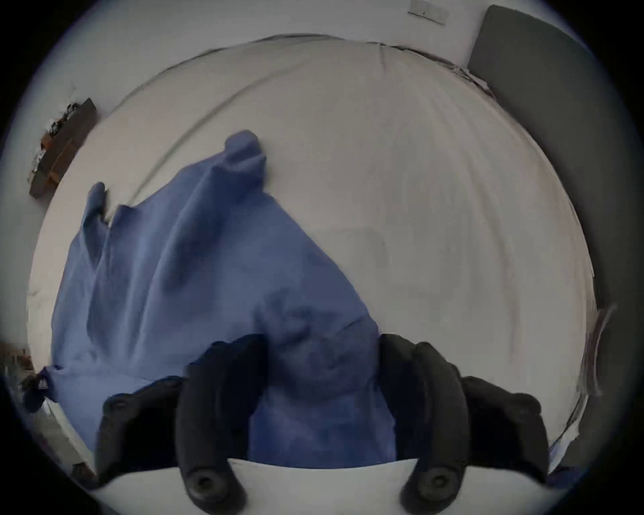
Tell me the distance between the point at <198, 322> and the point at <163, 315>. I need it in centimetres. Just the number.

3.1

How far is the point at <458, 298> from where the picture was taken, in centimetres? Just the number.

11.3

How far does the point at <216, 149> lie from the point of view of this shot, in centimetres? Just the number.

15.4

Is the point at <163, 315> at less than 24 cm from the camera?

Yes

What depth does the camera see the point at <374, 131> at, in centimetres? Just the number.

16.7

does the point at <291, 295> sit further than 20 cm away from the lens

No

